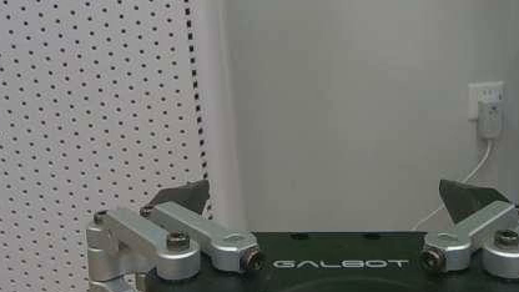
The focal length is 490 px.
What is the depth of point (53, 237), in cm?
57.9
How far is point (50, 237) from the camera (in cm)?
57.9
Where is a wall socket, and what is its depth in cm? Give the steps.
Location: (482, 91)
Edges: (468, 101), (503, 101)
Size in the image = 503 - 468 = 35 px
True size ≈ 7.8 cm
Depth = focal length * true size / size in the image = 490 * 7.8 / 35 = 109.2 cm
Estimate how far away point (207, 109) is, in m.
0.574
